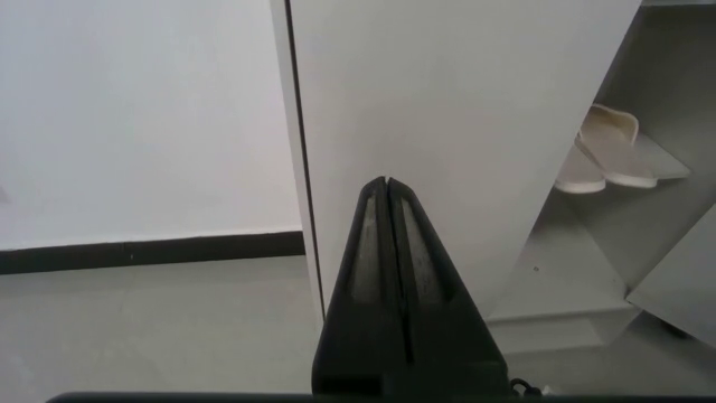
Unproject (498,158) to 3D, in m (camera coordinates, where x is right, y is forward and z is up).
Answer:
(0.109, 0.282, 0.038)

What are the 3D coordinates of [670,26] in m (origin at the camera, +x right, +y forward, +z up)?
(0.379, 0.440, 0.219)

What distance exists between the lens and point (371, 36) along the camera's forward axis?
0.657 ft

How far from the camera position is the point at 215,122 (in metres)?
0.521

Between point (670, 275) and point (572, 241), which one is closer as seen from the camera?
point (670, 275)

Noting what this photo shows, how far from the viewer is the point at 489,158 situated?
0.280m

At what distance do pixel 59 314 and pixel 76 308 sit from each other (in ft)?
0.086

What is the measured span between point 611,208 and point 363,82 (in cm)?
51.4

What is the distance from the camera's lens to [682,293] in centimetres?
44.9

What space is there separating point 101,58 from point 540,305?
2.159 feet

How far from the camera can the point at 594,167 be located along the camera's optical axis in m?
0.398

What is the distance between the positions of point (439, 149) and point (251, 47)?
0.317m

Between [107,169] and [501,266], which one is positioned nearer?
[501,266]

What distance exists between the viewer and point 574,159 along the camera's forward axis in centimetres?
40.7

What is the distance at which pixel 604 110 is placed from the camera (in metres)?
0.451

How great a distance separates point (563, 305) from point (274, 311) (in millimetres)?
449

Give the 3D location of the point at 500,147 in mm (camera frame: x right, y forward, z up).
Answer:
(108, 275, 45)

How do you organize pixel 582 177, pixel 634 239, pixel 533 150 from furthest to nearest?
pixel 634 239 > pixel 582 177 > pixel 533 150

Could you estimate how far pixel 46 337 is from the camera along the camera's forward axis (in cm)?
60.3

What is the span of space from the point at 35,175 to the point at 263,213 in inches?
13.51

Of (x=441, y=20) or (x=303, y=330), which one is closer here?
(x=441, y=20)

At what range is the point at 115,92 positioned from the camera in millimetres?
480

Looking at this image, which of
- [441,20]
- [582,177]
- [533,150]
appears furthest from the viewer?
[582,177]
